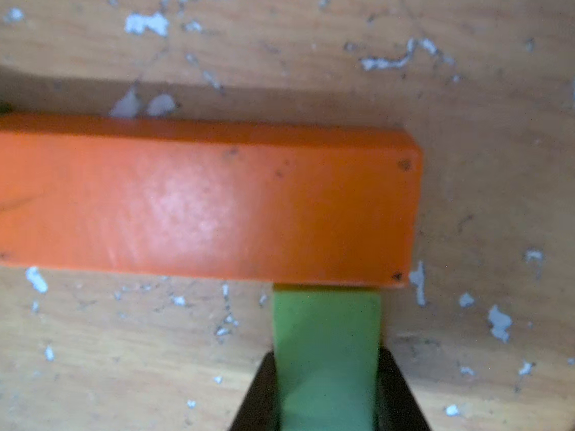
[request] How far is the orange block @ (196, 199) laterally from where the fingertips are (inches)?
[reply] 1.0 inches left.
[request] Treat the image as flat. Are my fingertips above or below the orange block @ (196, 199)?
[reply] Below.
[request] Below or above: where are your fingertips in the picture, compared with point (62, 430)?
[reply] Above.
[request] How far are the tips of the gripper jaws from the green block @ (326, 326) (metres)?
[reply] 0.024 metres.
